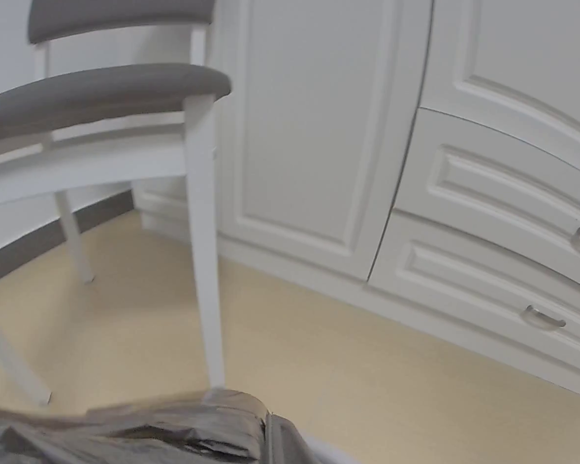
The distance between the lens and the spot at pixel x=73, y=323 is 42.9 centimeters.
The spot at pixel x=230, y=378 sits 38.9 centimeters from the camera.
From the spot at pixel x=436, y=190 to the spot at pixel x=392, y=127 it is 13.3 centimeters.
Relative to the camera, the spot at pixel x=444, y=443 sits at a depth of 30.7 centimeters.
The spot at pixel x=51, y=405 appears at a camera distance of 25.5 centimeters.
